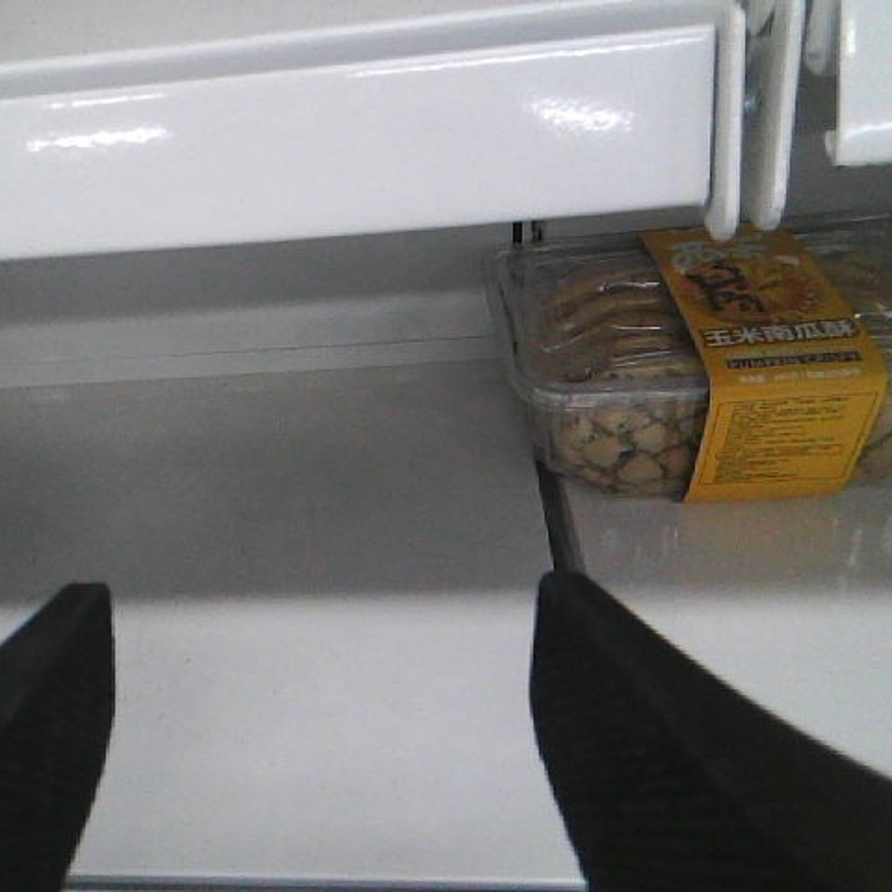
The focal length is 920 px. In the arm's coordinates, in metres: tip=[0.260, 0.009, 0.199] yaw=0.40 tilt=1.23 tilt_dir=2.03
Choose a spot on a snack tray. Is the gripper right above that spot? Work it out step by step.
Snack tray: pixel (692, 367)
Where the gripper would land: below the picture
Error right in the picture ≈ 0.146 m
Error up in the picture ≈ 0.260 m
Picture right, in the arm's axes = (cos(yaw), sin(yaw)) = (cos(0.40), sin(0.40)) = (0.921, 0.389)
Picture up, in the arm's axes = (-sin(yaw), cos(yaw)) = (-0.389, 0.921)
Move = error right × picture right + error up × picture up = 0.146 × (0.921, 0.389) + 0.260 × (-0.389, 0.921) = (0.033, 0.296) m
Goal = tip + move = (0.260, 0.009) + (0.033, 0.296) = (0.293, 0.305) m
Length of the move = √(0.033² + 0.296²) = 0.298 m
Lined up (within 0.02 m)? 0.298 ≥ 0.02, so no
